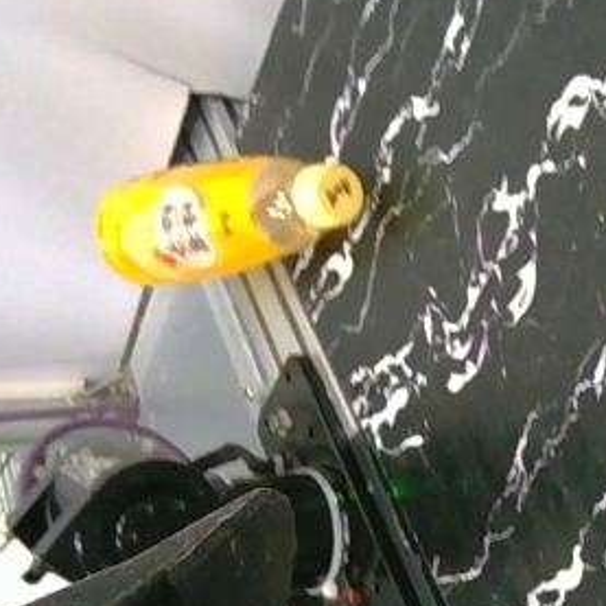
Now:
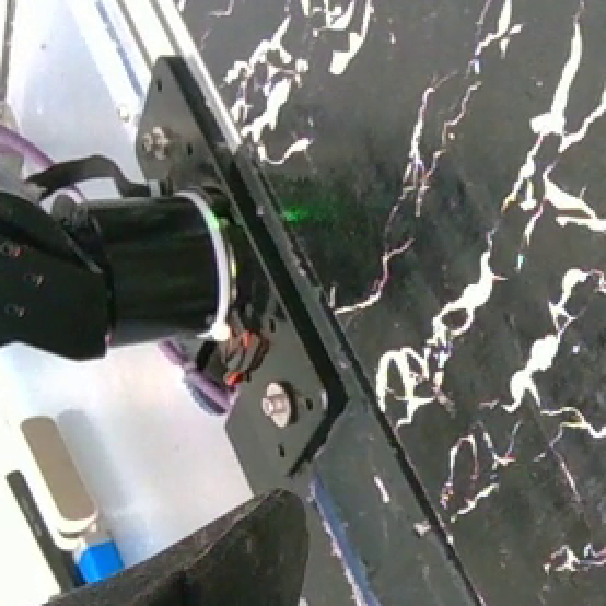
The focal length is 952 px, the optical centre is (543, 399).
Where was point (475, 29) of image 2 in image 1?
[575, 375]
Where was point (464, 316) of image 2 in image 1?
[556, 595]
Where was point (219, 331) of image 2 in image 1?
[328, 588]
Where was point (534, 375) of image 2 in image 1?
out of view
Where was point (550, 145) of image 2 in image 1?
out of view
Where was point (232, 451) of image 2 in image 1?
out of view
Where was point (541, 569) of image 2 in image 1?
out of view
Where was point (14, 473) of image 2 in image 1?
out of view
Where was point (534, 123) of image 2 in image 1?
out of view
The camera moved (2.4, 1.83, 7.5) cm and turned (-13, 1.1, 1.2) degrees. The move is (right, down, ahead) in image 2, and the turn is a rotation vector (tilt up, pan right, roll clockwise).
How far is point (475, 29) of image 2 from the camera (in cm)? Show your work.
Match in image 1: (575, 375)
Lens distortion: small
Without the rotation = (575, 375) rotated by (13, -1.1, -1.2) degrees = (555, 153)
Shift in y = 153 - 29 = 124 px
Pixels from centre = 153 - 399 = -246 px
Depth = (focal length * move down - pixels from centre * move ahead) / shift = (952 * 1.83 - (-246) * 7.5) / 124 = (1742.16 - (-1845)) / 124 = 3587.16 / 124 = 28.9 cm
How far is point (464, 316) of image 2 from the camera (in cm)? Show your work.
Match in image 1: (556, 595)
Lens distortion: small
Without the rotation = (556, 595) rotated by (13, -1.1, -1.2) degrees = (539, 376)
Shift in x = 539 - 464 = 75 px
Pixels from centre = 539 - 543 = -4 px
Depth = (focal length * move right - pixels from centre * move ahead) / shift = (952 * 2.4 - (-4) * 7.5) / 75 = (2284.8 - (-30)) / 75 = 2314.8 / 75 = 30.9 cm
